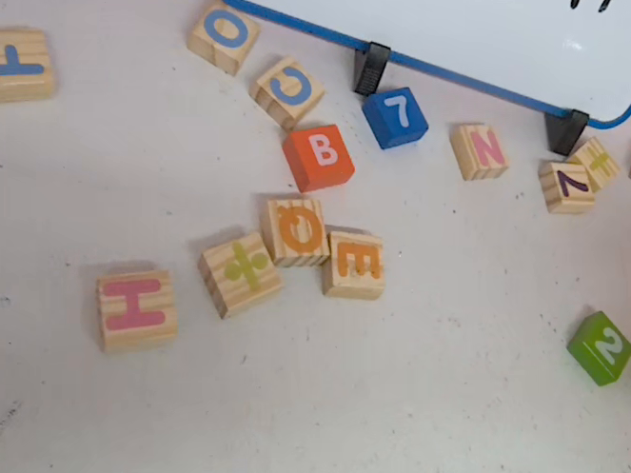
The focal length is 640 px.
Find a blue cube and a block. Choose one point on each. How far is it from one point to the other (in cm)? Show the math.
Blue cube: pixel (393, 110), depth: about 37.9 cm
Block: pixel (12, 55), depth: about 29.3 cm
Difference across the image: about 17.8 cm
Depth difference = 37.9 - 29.3 = 8.6 cm
Total distance = sqrt(difference across the image^2 + depth difference^2) = sqrt(17.8^2 + 8.6^2) = 19.8 cm
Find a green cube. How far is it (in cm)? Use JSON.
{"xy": [602, 348], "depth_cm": 37.7}
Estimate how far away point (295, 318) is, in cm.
31.7
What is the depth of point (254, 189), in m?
0.335
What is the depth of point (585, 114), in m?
0.431
